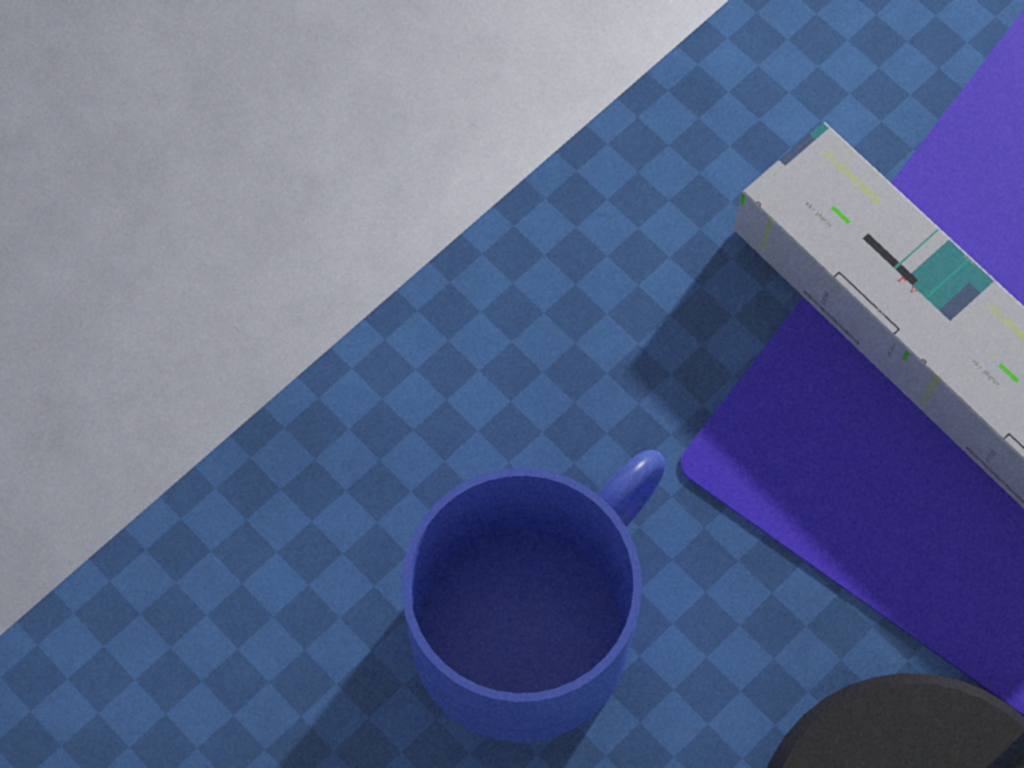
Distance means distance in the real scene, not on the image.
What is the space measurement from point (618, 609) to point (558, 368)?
0.350 ft

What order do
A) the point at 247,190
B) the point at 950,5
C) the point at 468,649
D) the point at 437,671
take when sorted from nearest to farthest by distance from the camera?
the point at 437,671 → the point at 468,649 → the point at 950,5 → the point at 247,190

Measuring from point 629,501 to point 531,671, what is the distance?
0.077 m

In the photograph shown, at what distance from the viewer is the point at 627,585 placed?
775 mm

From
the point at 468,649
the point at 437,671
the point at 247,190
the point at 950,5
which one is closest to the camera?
the point at 437,671

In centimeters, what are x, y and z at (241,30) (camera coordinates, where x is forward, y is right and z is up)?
(193.0, -25.4, 33.2)

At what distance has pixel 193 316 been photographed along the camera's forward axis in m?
1.830

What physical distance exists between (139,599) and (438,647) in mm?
122

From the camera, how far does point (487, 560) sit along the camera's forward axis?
826 millimetres

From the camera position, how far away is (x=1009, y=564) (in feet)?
2.718

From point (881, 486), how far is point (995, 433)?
2.16 inches

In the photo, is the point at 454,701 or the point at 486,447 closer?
the point at 454,701

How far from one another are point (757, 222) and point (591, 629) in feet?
0.599

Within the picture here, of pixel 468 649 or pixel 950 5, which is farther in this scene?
pixel 950 5

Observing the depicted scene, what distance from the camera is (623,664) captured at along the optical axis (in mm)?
788

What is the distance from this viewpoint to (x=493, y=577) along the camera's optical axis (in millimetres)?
824

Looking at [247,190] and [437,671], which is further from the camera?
[247,190]

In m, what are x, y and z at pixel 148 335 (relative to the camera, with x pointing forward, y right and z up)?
(1.824, -0.322, 0.043)

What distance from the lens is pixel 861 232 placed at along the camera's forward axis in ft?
2.748

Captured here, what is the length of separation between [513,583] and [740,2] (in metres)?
0.287

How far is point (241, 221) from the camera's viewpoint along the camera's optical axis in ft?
6.109

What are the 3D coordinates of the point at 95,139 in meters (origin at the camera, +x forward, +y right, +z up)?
(1.890, -0.383, 0.225)

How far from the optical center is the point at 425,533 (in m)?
0.757
